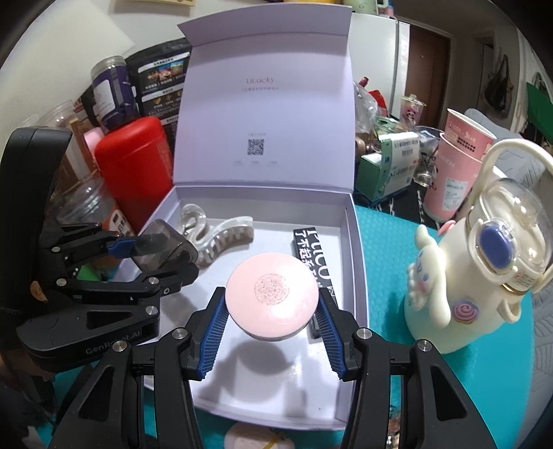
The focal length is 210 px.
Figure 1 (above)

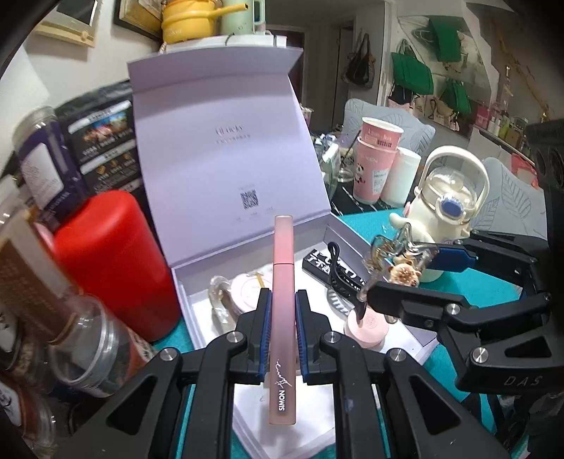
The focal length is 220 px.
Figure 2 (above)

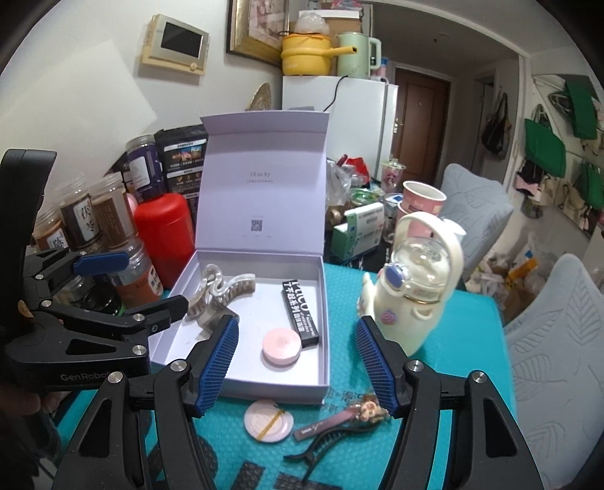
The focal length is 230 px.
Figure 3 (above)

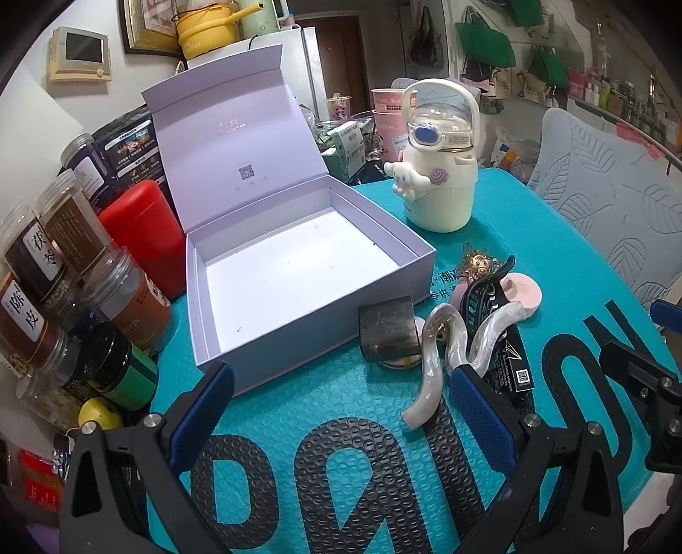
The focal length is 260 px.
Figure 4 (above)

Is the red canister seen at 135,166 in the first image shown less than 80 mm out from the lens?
no
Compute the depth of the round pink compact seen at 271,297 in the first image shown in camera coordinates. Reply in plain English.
It's about 102 mm away.
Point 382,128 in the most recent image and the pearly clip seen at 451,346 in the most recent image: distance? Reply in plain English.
It comes to 413 mm.
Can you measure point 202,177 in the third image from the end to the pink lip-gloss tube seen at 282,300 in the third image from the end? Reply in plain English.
Estimated: 172 mm.
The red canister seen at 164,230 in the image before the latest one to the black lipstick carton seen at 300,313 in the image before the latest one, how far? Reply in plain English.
Around 243 mm.
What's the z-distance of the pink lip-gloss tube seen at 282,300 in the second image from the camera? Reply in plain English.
Roughly 111 mm.
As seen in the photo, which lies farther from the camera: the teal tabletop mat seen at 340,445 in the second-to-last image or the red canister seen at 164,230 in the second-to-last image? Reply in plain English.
It would be the red canister.
